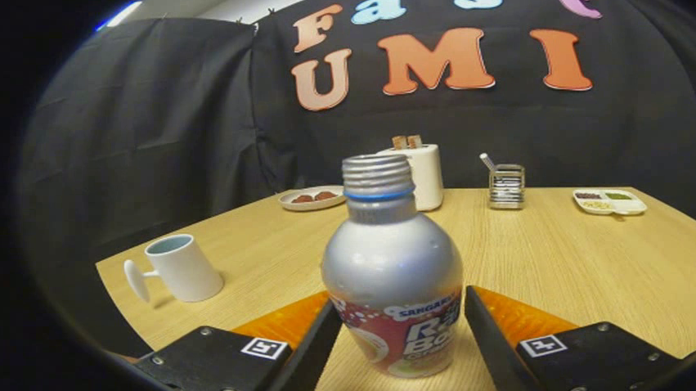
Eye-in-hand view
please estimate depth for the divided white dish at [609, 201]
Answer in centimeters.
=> 35.3 centimetres
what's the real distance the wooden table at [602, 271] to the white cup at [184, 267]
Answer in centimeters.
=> 50.7 centimetres
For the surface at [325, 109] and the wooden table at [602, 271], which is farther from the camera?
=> the surface at [325, 109]
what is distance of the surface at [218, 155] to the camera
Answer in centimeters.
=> 100.0 centimetres
